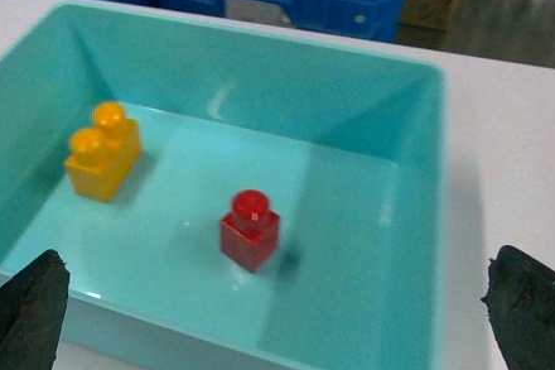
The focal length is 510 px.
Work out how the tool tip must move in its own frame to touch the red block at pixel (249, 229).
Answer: 0.003 meters right, then 0.148 meters down, then 0.185 meters forward
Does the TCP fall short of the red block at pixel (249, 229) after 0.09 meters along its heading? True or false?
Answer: true
